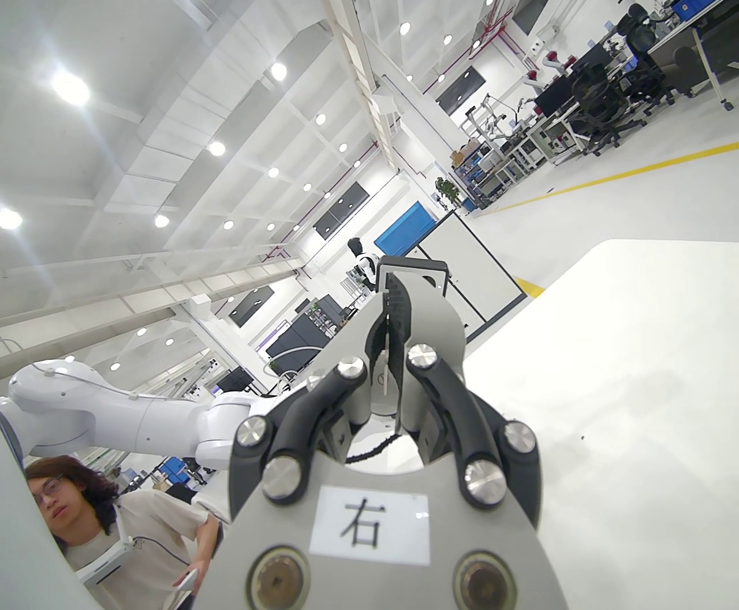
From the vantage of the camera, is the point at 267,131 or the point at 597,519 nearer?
the point at 597,519

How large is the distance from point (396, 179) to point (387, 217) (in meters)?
0.916

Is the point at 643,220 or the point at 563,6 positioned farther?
the point at 563,6

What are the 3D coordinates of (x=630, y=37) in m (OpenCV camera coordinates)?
(2.720, -2.738, 2.539)

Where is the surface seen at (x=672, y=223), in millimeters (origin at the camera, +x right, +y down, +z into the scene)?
(1731, -420, 1483)

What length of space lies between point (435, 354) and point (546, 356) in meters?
0.409

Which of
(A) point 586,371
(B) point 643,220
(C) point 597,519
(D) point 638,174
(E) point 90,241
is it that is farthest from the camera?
(E) point 90,241

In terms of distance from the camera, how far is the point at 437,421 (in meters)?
0.078

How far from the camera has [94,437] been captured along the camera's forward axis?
37.9cm

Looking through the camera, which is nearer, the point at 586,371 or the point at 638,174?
the point at 586,371

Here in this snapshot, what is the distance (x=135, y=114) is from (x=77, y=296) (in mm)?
2669

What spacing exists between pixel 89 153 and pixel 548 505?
415.6 centimetres

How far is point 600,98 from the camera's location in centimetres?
312.0

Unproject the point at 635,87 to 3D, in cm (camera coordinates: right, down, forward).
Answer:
(316.1, -250.7, 299.1)

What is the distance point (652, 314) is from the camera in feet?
1.036

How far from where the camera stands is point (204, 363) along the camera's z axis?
18.853 ft

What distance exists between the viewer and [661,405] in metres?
0.237

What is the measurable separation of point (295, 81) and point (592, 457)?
4.572m

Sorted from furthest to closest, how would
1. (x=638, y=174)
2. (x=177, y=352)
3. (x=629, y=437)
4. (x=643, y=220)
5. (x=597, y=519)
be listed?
(x=177, y=352)
(x=638, y=174)
(x=643, y=220)
(x=629, y=437)
(x=597, y=519)

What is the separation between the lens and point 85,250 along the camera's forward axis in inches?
126.43

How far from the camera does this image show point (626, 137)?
311.5cm

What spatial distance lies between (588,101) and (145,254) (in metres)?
6.336

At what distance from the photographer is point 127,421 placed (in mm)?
388
